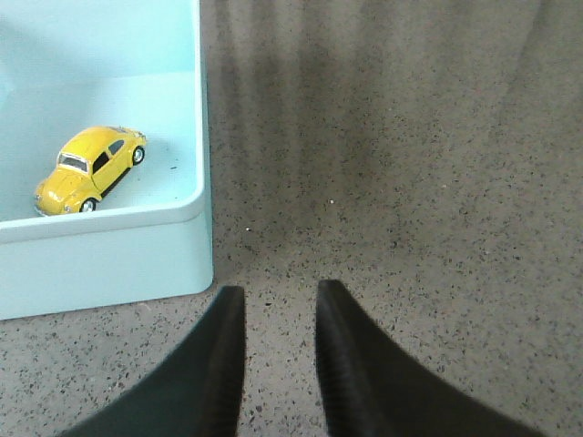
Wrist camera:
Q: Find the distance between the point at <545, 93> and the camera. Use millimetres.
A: 476 millimetres
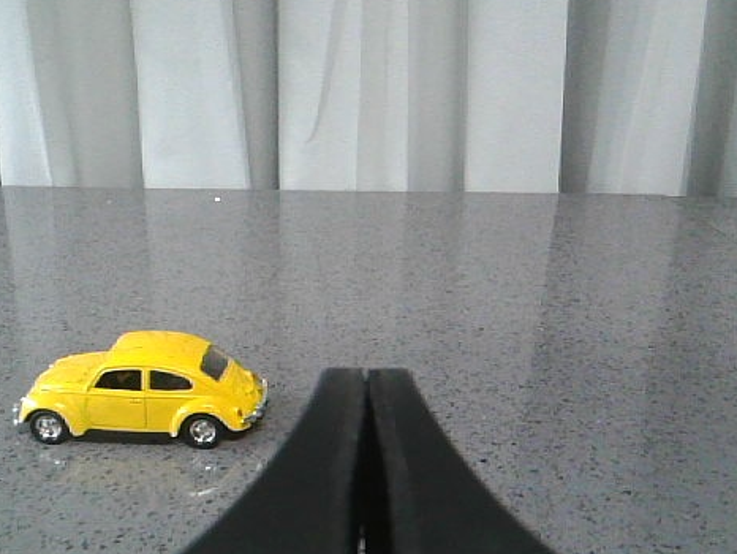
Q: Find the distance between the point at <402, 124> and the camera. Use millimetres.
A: 741 millimetres
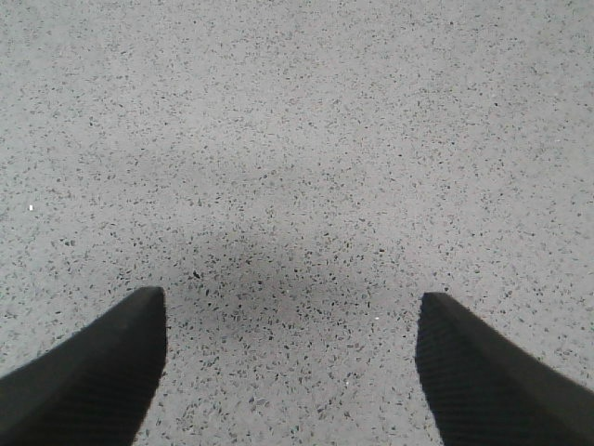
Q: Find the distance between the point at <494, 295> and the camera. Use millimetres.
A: 285 millimetres
